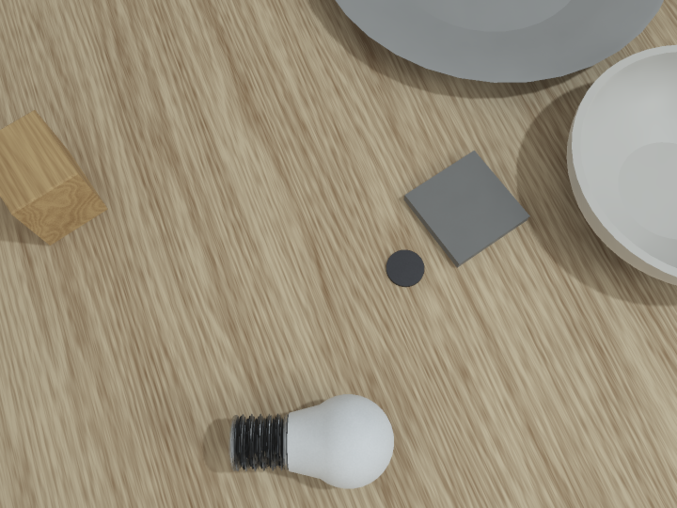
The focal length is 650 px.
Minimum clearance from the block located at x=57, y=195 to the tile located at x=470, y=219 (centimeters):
16
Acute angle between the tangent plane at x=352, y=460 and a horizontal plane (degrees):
27
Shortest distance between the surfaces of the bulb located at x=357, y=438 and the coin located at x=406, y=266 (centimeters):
7
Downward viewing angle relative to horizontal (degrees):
71
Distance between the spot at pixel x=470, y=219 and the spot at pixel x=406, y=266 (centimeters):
4
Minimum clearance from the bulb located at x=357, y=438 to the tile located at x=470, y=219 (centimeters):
9
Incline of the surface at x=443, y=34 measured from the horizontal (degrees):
20
